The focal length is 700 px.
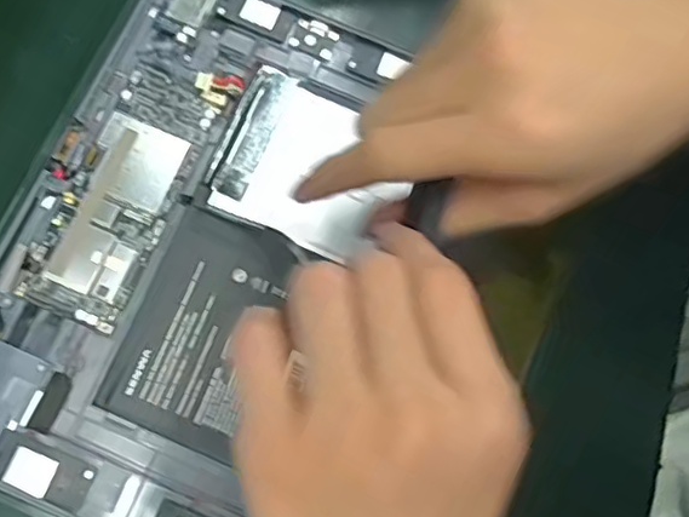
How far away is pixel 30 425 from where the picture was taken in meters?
0.26

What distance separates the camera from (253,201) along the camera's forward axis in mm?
307

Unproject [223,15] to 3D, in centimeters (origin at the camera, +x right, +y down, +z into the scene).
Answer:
(-5.9, -11.8, 33.6)

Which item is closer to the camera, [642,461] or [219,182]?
[219,182]

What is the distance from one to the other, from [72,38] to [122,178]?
0.331 ft

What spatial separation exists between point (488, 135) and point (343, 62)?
5.56 inches

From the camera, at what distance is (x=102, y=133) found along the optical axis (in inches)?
11.85

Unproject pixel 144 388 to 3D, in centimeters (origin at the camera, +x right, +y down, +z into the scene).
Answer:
(-8.0, 5.2, 27.0)

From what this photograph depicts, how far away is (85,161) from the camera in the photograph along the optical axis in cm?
29.5

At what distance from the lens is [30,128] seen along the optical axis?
327 millimetres

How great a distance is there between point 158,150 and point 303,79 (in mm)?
79

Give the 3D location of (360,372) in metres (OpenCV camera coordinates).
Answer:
(0.003, 0.030, 0.187)

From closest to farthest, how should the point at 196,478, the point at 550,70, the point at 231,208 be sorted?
the point at 550,70
the point at 196,478
the point at 231,208

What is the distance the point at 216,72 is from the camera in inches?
12.82

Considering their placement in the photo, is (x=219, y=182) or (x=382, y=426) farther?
(x=219, y=182)

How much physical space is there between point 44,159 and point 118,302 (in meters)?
0.07

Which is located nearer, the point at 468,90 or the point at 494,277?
the point at 468,90

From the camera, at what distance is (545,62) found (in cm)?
22.8

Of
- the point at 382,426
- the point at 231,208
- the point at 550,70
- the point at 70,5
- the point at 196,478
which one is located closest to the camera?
the point at 382,426

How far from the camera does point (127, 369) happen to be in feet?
0.89

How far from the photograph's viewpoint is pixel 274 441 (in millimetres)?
183

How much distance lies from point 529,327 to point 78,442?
0.22 meters

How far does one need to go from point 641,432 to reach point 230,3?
27.9cm
